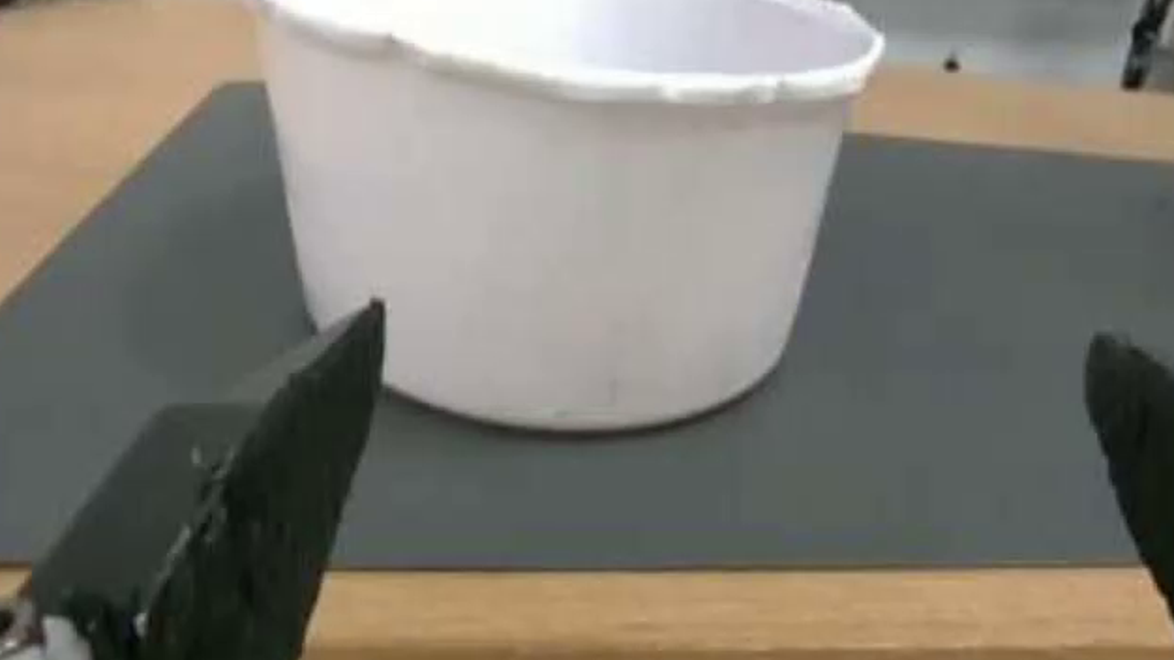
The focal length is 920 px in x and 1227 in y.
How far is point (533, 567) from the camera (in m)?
0.26
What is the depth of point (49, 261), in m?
0.36
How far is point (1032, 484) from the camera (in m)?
0.32
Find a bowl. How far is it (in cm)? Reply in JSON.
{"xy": [561, 190], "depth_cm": 26.8}
